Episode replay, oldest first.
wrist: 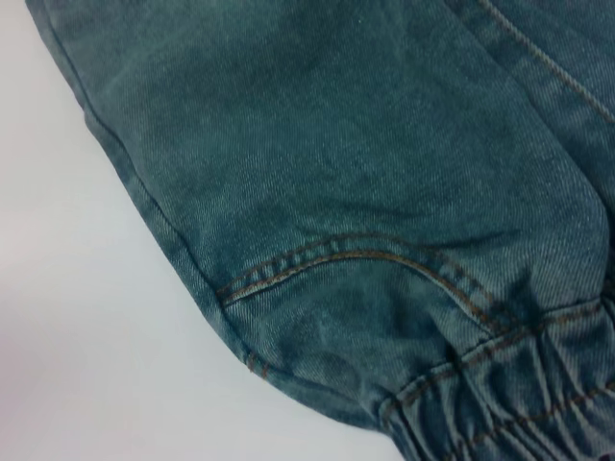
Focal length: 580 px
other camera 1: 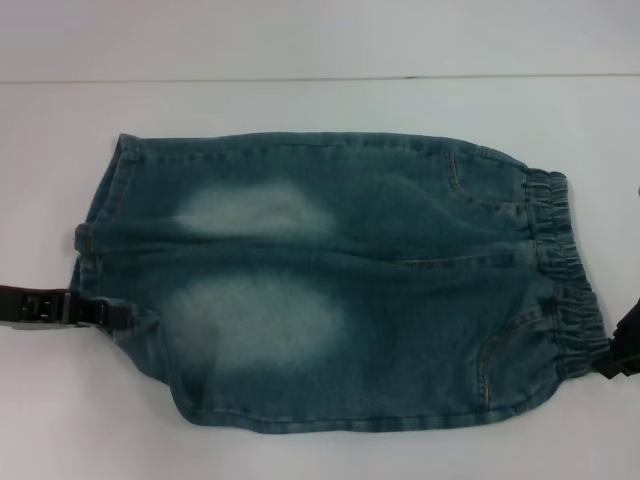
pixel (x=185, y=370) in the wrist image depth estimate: 244 millimeters.
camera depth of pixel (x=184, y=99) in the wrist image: 264 millimeters.
